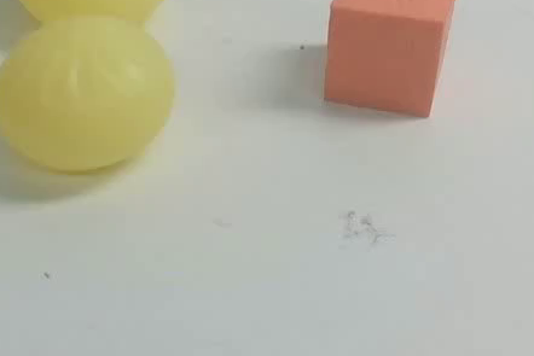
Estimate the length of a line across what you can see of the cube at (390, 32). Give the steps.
Real size ~ 3.6 cm
Opposite edges: (330, 22), (446, 43)
Apparent size = sqrt((446 - 330)**2 + (43 - 22)**2) = 118 px
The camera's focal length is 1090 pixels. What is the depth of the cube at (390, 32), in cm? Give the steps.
Depth = focal length * real size / apparent size = 1090 * 3.6 / 118 = 33.3 cm
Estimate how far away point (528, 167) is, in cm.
33.7
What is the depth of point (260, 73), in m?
0.379
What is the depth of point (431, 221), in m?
0.321
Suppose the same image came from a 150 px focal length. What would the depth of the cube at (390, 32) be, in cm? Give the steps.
Depth = focal length * real size / apparent size = 150 * 3.6 / 118 = 4.6 cm
